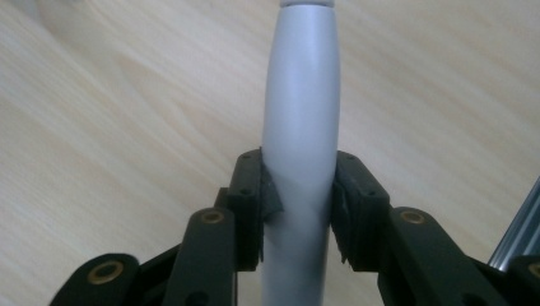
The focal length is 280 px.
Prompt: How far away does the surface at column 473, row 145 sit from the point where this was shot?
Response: 0.191 metres

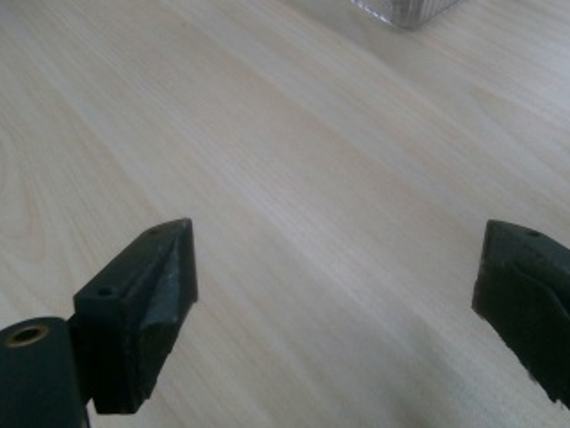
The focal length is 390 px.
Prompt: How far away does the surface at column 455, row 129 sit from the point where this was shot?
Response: 0.170 metres

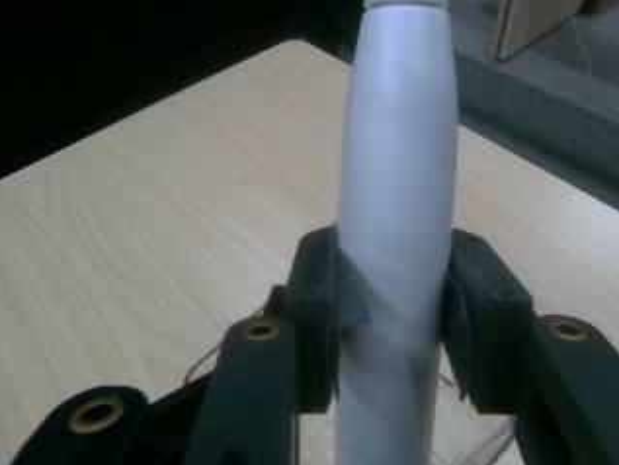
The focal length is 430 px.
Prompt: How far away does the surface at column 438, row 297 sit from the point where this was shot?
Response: 0.087 metres

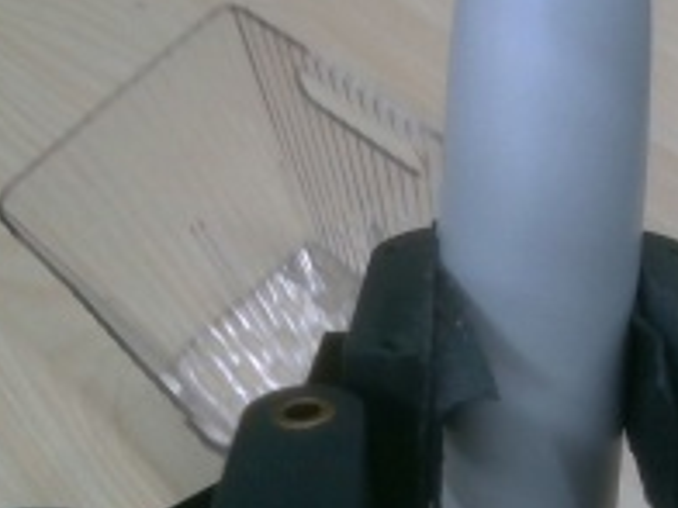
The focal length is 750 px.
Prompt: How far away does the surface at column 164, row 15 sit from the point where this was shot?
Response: 0.425 metres

